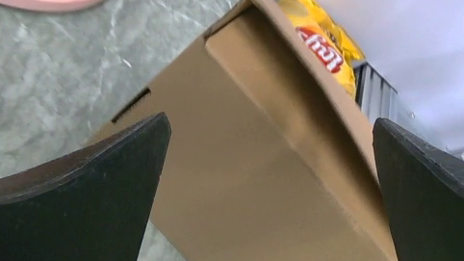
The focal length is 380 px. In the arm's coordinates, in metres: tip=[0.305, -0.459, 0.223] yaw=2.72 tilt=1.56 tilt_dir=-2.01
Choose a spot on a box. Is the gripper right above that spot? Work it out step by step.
Box: pixel (269, 202)
Going straight down, the gripper lands at: (90, 233)
Offset right in the picture ≈ 0.057 m
Offset up in the picture ≈ 0.003 m
Picture right, in the arm's axes = (cos(yaw), sin(yaw)) = (cos(2.72), sin(2.72)) = (-0.912, 0.409)
Picture up, in the arm's axes = (-sin(yaw), cos(yaw)) = (-0.409, -0.912)
Move = offset right × picture right + offset up × picture up = 0.057 × (-0.912, 0.409) + 0.003 × (-0.409, -0.912) = (-0.053, 0.021) m
Goal = tip + move = (0.305, -0.459) + (-0.053, 0.021) = (0.252, -0.438) m
Distance to move = √((-0.053)² + 0.021²) = 0.057 m
Lined up (within 0.02 m)? 0.057 ≥ 0.02, so no
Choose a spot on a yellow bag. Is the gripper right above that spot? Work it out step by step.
Yellow bag: pixel (326, 39)
Going straight down, the gripper lands at: (90, 233)
Offset right in the picture ≈ 0.209 m
Offset up in the picture ≈ 0.292 m
Picture right, in the arm's axes = (cos(yaw), sin(yaw)) = (cos(2.72), sin(2.72)) = (-0.912, 0.409)
Picture up, in the arm's axes = (-sin(yaw), cos(yaw)) = (-0.409, -0.912)
Move = offset right × picture right + offset up × picture up = 0.209 × (-0.912, 0.409) + 0.292 × (-0.409, -0.912) = (-0.310, -0.181) m
Goal = tip + move = (0.305, -0.459) + (-0.310, -0.181) = (-0.005, -0.640) m
Distance to move = √((-0.310)² + (-0.181)²) = 0.359 m
Lined up (within 0.02 m)? 0.359 ≥ 0.02, so no
